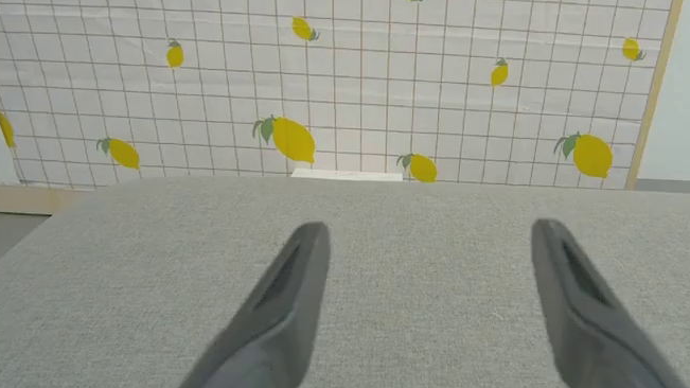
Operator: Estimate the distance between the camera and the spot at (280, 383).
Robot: 8.2 cm
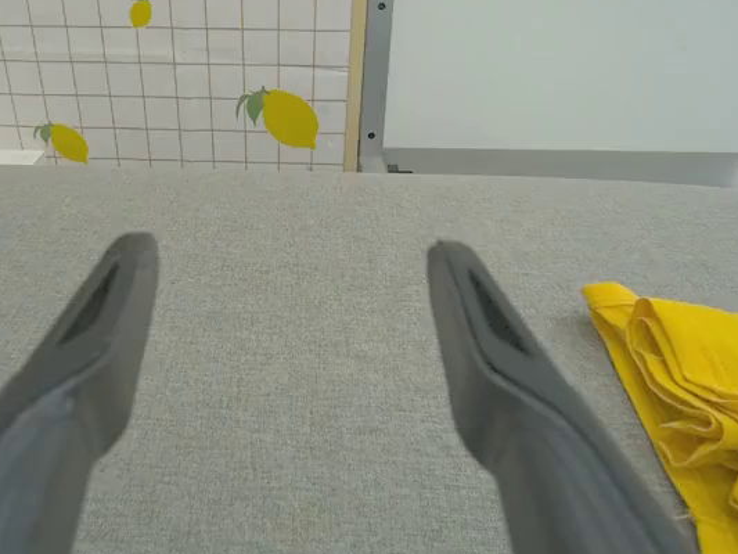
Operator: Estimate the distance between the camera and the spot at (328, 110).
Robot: 95.4 cm
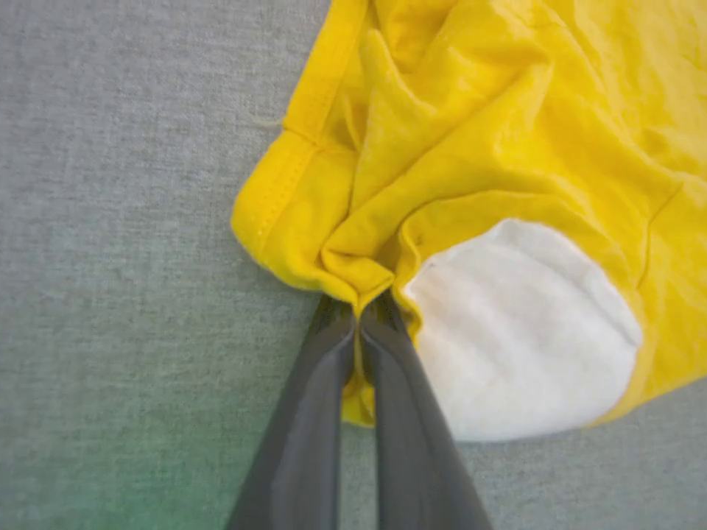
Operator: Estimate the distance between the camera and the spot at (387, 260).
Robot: 9.5 cm
